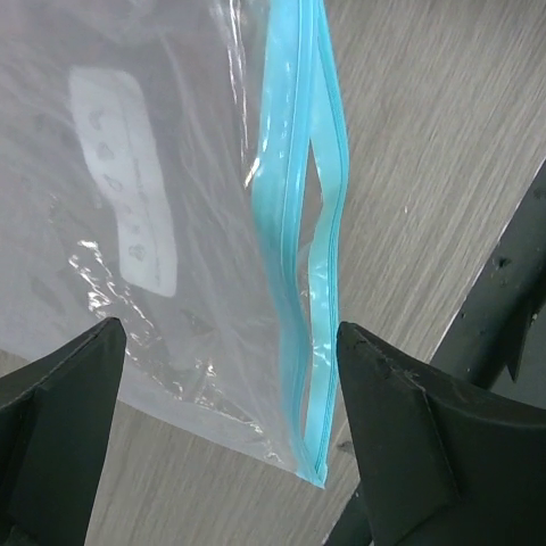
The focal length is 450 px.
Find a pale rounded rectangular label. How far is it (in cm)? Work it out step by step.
Position in the image: (127, 182)
Edge pixels: (98, 68), (154, 292)
Apparent span = √((154 − 98)² + (292 − 68)²) = 231 px
Real span ≈ 14.4 cm
Distance from the camera = focal length × real span ÷ apparent span = 450 × 14.4 ÷ 231 = 28.1 cm
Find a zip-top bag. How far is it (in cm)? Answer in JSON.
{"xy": [48, 192], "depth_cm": 29.5}
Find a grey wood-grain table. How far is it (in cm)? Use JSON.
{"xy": [446, 137], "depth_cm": 25.5}
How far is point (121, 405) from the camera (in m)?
0.325
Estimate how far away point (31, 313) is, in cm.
31.7
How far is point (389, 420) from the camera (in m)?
0.100
